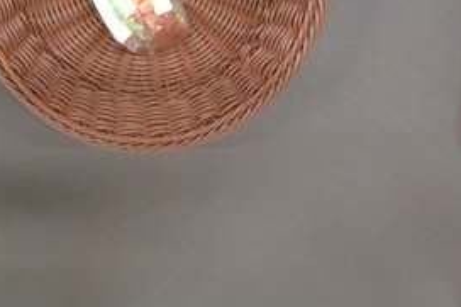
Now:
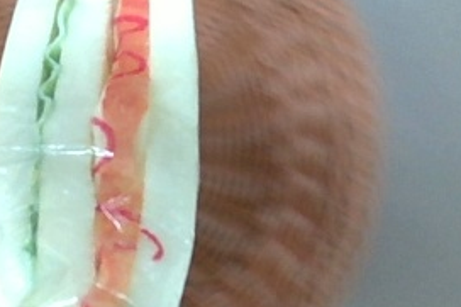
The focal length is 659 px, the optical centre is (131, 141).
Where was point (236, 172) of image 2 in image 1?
out of view
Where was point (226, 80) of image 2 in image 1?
out of view
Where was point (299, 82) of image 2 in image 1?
out of view
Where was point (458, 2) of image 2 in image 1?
out of view
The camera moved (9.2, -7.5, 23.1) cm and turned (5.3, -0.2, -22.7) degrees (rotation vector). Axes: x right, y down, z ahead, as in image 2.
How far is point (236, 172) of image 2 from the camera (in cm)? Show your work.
In image 1: out of view, so can't triangulate
Depth by eye ≈ 33.3 cm
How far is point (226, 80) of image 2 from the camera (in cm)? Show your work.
In image 1: out of view, so can't triangulate
Depth by eye ≈ 32.5 cm
